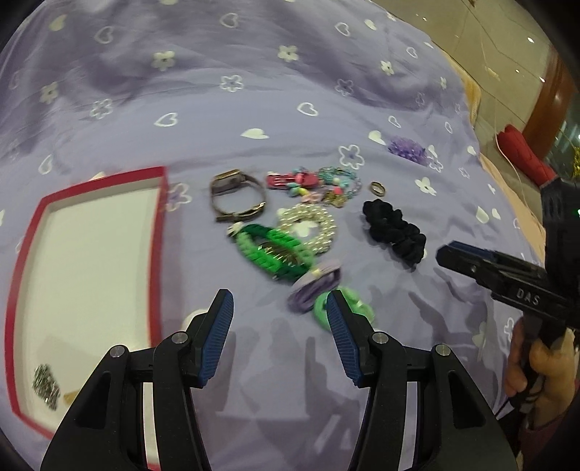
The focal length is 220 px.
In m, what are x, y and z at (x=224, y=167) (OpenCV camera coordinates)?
(-0.067, -0.087, 0.258)

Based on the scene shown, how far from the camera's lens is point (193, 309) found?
165mm

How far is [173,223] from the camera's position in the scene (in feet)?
0.70

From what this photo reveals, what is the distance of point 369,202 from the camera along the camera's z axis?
226 mm

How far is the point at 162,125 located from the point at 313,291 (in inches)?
12.28

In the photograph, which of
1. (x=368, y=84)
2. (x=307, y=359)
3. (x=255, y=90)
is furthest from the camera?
(x=368, y=84)

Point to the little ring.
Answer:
[377,188]

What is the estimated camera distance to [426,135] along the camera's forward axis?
0.46 m

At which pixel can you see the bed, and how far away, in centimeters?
(290, 108), 35.1 centimeters

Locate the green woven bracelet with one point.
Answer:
[268, 249]

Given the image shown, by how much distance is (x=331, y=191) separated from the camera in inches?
9.71

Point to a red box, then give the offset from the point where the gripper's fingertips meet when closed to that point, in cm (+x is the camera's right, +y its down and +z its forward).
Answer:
(156, 253), offset (-10.7, -2.2, 4.3)

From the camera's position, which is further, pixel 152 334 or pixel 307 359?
pixel 307 359

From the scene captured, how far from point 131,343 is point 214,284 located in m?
0.09

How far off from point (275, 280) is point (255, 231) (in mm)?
48

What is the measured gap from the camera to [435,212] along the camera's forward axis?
274 mm

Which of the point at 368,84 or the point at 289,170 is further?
the point at 368,84

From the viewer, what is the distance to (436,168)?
37.0cm

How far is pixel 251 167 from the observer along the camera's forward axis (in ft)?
0.86

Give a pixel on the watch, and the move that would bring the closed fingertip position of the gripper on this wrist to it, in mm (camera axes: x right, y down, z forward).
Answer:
(236, 195), offset (-47, -82, 109)

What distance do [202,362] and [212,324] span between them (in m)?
0.02

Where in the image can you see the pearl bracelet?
[315, 225]

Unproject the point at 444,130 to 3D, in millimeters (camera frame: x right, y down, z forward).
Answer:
(487, -318, 471)
